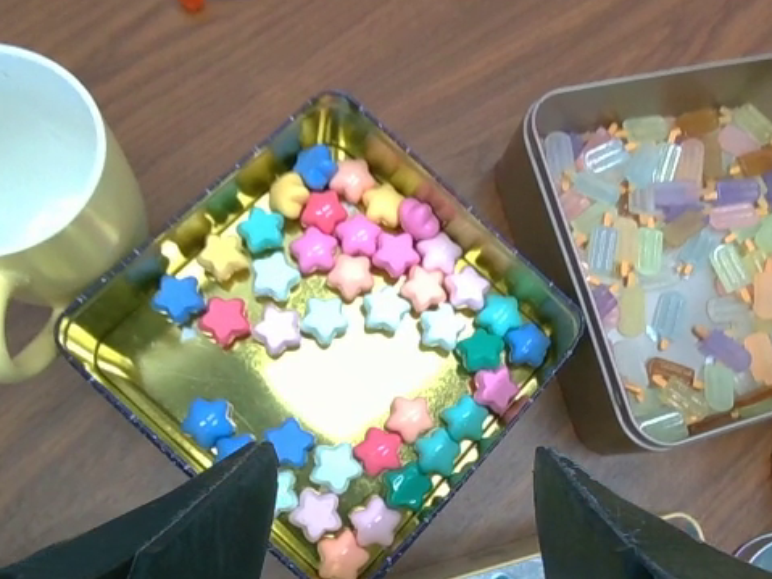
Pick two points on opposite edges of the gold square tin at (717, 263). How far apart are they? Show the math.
Actual size ≈ 19.3 cm
Endpoints: (656, 73), (766, 417)
Size in the image = √((766 - 656)² + (417 - 73)²) = 361 px
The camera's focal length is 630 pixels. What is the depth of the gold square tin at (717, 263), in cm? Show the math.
Depth = focal length · actual size / size in the image = 630 · 19.3 / 361 = 33.7 cm
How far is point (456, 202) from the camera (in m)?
0.295
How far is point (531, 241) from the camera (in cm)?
33.1
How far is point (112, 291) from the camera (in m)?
0.266
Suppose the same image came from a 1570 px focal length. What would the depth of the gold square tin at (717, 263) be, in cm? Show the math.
Depth = focal length · actual size / size in the image = 1570 · 19.3 / 361 = 83.9 cm
